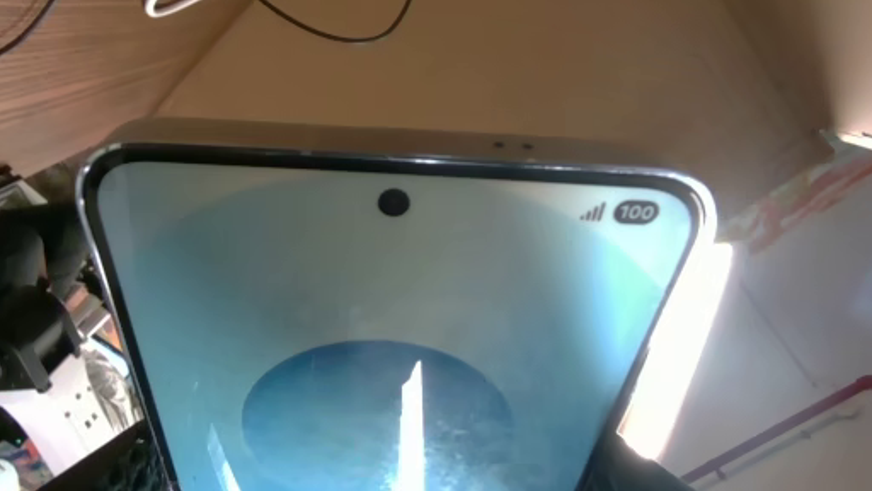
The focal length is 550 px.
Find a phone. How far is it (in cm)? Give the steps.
Position in the image: (387, 311)
Endpoints: (127, 348), (635, 373)
Span in pixels = sqrt((635 - 127)**2 + (373 - 348)**2) = 509 px
True span ~ 6.9 cm
Depth = focal length * true span / span in pixels = 550 * 6.9 / 509 = 7.5 cm
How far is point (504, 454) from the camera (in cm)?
8.3
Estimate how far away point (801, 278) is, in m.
2.509
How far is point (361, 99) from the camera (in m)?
0.874
